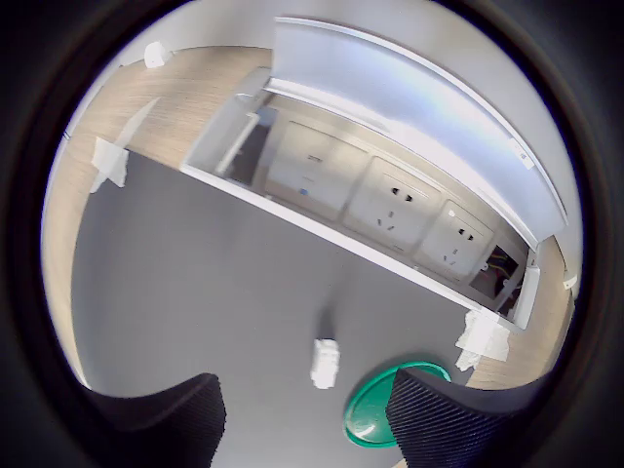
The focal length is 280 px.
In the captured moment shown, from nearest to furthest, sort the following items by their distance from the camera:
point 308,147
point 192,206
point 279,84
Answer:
point 192,206 < point 279,84 < point 308,147

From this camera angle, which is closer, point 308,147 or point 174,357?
point 174,357

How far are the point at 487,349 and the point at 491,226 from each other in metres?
0.156

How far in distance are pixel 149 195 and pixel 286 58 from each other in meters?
0.142

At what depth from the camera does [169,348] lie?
14.7 centimetres

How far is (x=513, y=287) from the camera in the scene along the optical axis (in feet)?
0.914

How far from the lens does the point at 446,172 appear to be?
0.186 metres

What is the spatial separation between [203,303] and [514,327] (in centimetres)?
26.1

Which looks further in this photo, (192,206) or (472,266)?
(472,266)

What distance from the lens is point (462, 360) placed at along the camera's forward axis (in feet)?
0.518

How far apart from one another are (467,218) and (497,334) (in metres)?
0.142

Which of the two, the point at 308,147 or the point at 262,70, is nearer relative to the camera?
the point at 262,70

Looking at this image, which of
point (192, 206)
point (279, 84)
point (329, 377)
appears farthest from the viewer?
point (279, 84)

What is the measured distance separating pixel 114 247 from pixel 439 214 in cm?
30.9

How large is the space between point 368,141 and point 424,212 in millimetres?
91

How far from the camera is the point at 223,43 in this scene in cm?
16.1

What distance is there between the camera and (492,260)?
26.9 cm

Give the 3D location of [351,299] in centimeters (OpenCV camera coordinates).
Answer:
(2.1, 3.4, 15.9)

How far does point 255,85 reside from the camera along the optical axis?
0.584ft

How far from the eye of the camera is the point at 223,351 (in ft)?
0.492

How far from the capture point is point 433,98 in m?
0.135

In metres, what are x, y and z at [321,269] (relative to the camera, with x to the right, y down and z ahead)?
(0.004, 0.016, 0.161)

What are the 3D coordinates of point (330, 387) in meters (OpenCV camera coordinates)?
(0.010, 0.093, 0.151)
